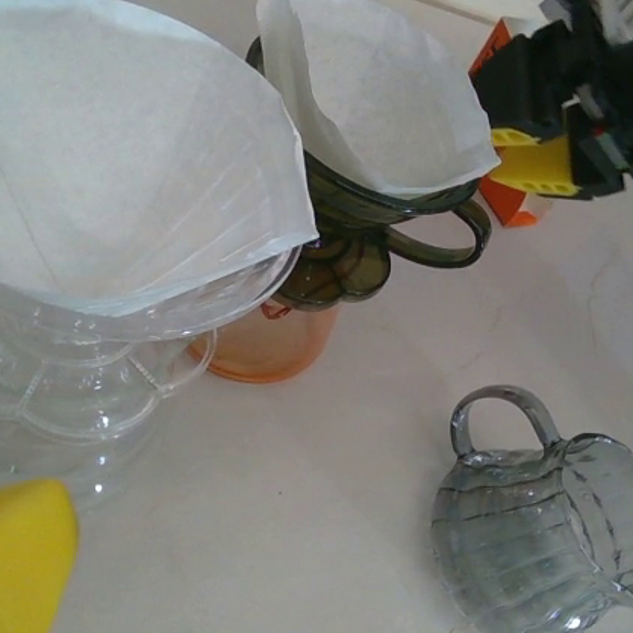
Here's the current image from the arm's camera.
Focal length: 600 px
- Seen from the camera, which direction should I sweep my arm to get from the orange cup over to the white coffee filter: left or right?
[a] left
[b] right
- [a] left
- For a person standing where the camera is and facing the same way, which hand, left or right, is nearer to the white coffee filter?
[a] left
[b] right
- [a] left
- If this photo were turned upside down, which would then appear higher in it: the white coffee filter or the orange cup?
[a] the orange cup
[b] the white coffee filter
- [a] the orange cup
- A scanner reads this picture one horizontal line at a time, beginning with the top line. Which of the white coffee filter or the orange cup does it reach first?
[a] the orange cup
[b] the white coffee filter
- [b] the white coffee filter
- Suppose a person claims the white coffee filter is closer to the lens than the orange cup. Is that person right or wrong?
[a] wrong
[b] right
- [b] right
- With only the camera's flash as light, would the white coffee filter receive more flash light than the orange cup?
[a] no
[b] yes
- [b] yes
